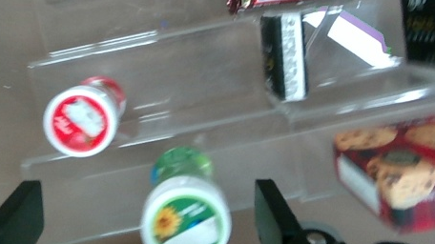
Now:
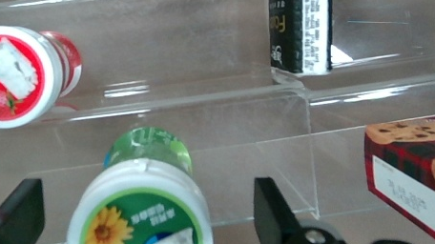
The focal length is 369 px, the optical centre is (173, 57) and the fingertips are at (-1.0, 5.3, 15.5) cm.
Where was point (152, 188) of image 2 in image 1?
[190, 195]
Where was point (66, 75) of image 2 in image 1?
[118, 113]
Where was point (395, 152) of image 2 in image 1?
[349, 156]
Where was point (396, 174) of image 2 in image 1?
[350, 170]
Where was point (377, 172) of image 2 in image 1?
[340, 169]
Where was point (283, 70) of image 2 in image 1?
[273, 95]
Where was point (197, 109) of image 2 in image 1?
[213, 131]
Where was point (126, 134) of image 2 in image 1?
[165, 153]
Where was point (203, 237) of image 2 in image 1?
[223, 221]
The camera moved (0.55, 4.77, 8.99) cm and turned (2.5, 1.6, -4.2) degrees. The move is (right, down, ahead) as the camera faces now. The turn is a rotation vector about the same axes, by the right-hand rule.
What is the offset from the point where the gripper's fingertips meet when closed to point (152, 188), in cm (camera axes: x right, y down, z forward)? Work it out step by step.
In image 1: (190, 195)
Lens distortion: small
Without the rotation = (190, 195) rotated by (-2.5, -1.6, 4.2) degrees = (169, 214)
Disparity in y = 214 - 188 = 26 px
Pixels from centre = 214 - 57 = 157 px
Depth = (focal length · move down - pixels from centre · move ahead) / disparity = (369 · 4.77 - 157 · 8.99) / 26 = (1760.13 - 1411.43) / 26 = 348.7 / 26 = 13.4 cm
Right of the camera = (x - centre x) · depth / focal length = (152 - 173) · 13.4 / 369 = -0.8 cm
Down from the camera = (y - centre y) · depth / focal length = (188 - 57) · 13.4 / 369 = 4.8 cm
Offset = (right, down, depth) - fingertips = (-0.8, 4.8, 13.4) - (-1.0, 5.3, 15.5) = (0.2, -0.5, -2.1) cm
Between the fingers? yes
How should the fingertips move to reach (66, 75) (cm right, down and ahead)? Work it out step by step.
In image 1: (118, 113)
Lens distortion: small
Without the rotation = (118, 113) rotated by (-2.5, -1.6, 4.2) degrees = (102, 125)
Disparity in y = 125 - 75 = 50 px
Pixels from centre = 125 - 57 = 68 px
Depth = (focal length · move down - pixels from centre · move ahead) / disparity = (369 · 4.77 - 68 · 8.99) / 50 = (1760.13 - 611.32) / 50 = 1148.81 / 50 = 23.0 cm
Right of the camera = (x - centre x) · depth / focal length = (66 - 173) · 23.0 / 369 = -6.7 cm
Down from the camera = (y - centre y) · depth / focal length = (75 - 57) · 23.0 / 369 = 1.1 cm
Offset = (right, down, depth) - fingertips = (-6.7, 1.1, 23.0) - (-1.0, 5.3, 15.5) = (-5.7, -4.2, 7.5) cm
Between the fingers? no
